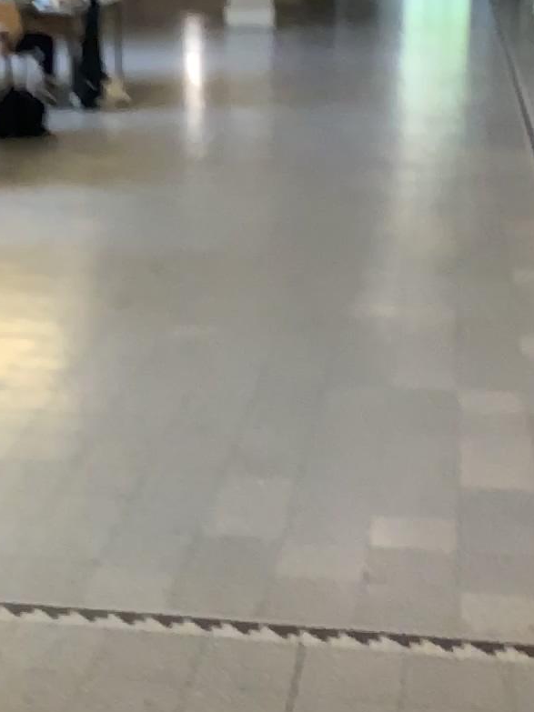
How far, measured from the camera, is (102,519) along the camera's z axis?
3.58 m

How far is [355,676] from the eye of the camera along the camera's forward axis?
288cm

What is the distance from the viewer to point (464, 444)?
4.04 meters

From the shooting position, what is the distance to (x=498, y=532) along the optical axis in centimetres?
352

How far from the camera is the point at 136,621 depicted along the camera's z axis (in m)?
3.08

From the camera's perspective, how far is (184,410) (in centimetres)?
429
